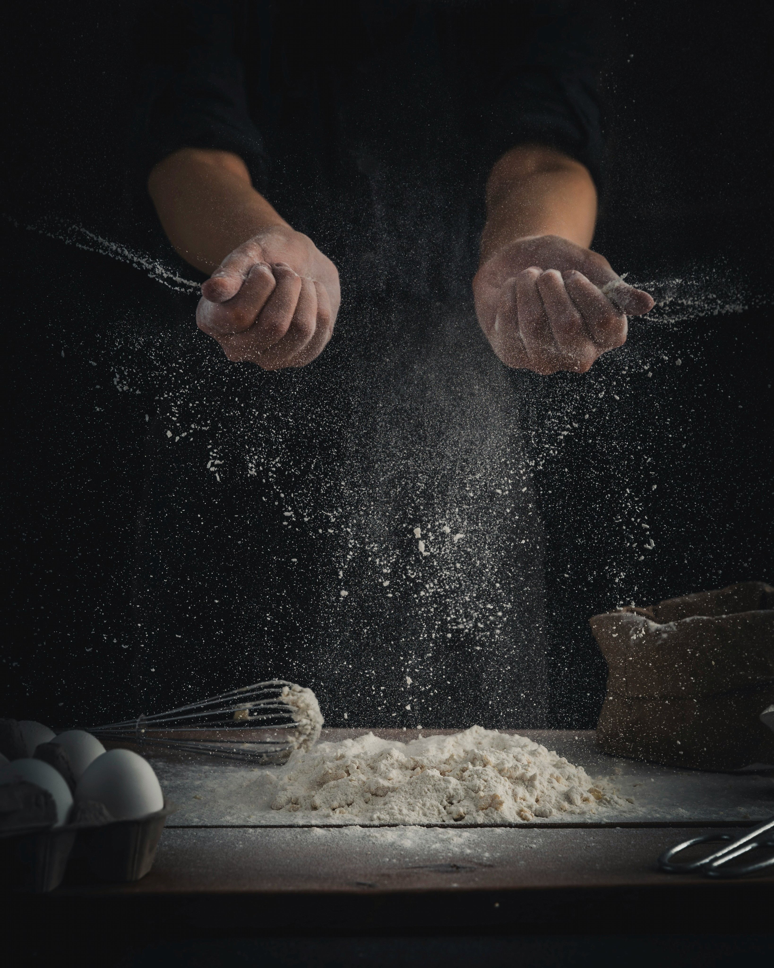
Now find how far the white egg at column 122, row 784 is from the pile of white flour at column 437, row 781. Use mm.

191 millimeters

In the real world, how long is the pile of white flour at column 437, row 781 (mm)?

207 millimeters

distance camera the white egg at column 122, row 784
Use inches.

22.9 inches

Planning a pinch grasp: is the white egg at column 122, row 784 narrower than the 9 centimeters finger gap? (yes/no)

yes

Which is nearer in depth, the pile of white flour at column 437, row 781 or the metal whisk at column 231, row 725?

the pile of white flour

